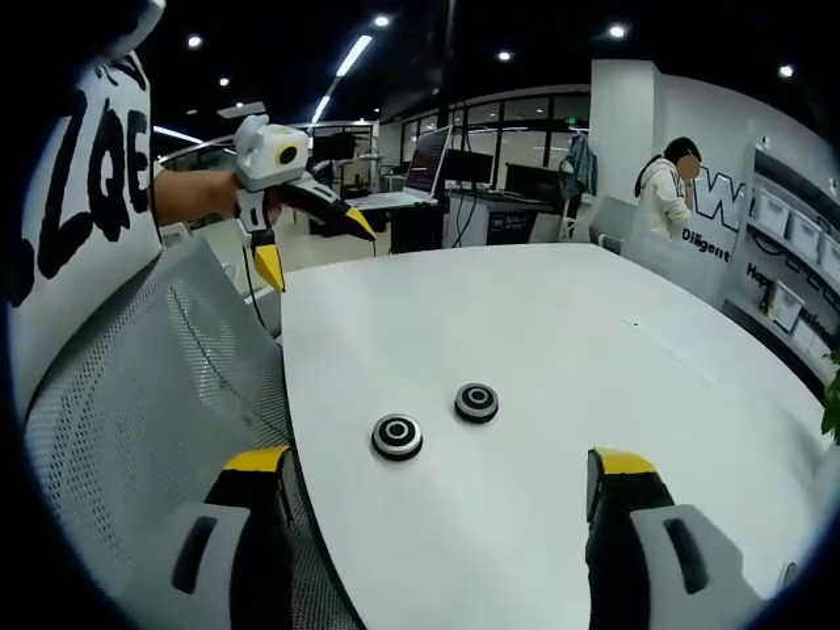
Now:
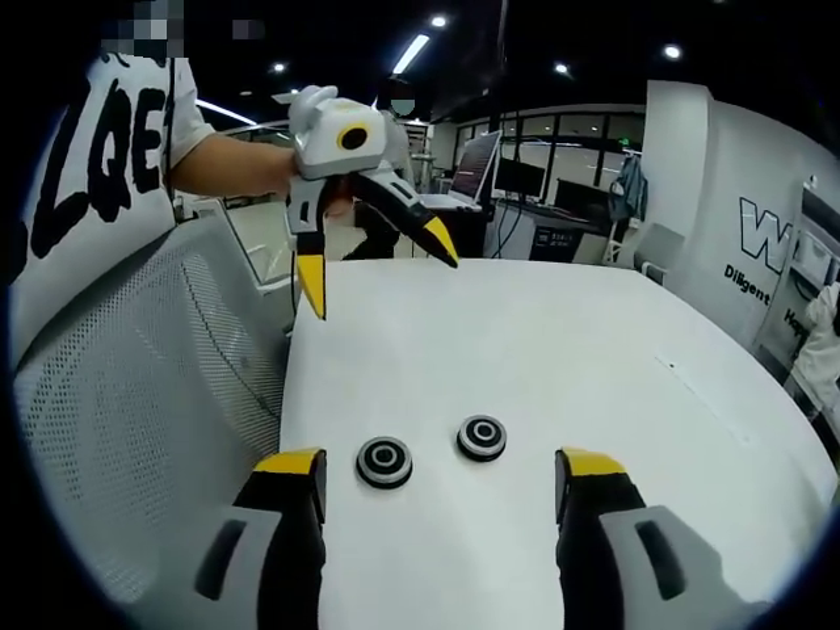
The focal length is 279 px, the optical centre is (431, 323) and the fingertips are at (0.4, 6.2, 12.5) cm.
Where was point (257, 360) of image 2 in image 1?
[255, 369]
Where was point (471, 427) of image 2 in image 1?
[466, 394]
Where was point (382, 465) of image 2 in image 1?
[396, 438]
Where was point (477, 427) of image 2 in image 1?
[471, 393]
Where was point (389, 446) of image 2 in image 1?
[399, 421]
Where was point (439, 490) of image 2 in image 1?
[445, 454]
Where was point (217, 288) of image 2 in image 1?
[206, 306]
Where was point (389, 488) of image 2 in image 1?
[404, 459]
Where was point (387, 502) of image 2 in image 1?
[404, 472]
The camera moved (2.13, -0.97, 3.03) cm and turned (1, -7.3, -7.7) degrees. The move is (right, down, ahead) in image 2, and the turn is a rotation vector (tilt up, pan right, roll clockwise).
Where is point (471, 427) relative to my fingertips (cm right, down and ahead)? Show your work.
Same point in image 1: (466, 394)
Lens distortion: too large to triangulate
Depth by eye ≈ 22.9 cm
Right of the camera ≈ 3.5 cm
Down from the camera ≈ 9.0 cm
From the fingertips = (right, down, depth) − fingertips = (3.5, 9.0, 22.9) − (0.4, 6.2, 12.5) = (3.1, 2.8, 10.4) cm
Between the fingers? no
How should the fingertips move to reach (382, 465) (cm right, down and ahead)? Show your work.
Same point in image 1: (396, 438)
Lens distortion: small
Without the rotation = (396, 438) rotated by (-1, 7.3, 7.7) degrees = (416, 439)
Shift in x = 416 − 382 = 34 px
Pixels from centre = 416 − 431 = -15 px
Depth = (focal length × move right − pixels from centre × move ahead) / shift = (279 × 2.13 − (-15) × 3.03) / 34 = (594.27 − (-45.45)) / 34 = 639.72 / 34 = 18.8 cm
Right of the camera ≈ -3.7 cm
Down from the camera ≈ 10.7 cm
From the fingertips = (right, down, depth) − fingertips = (-3.7, 10.7, 18.8) − (0.4, 6.2, 12.5) = (-4.1, 4.5, 6.3) cm
Between the fingers? no
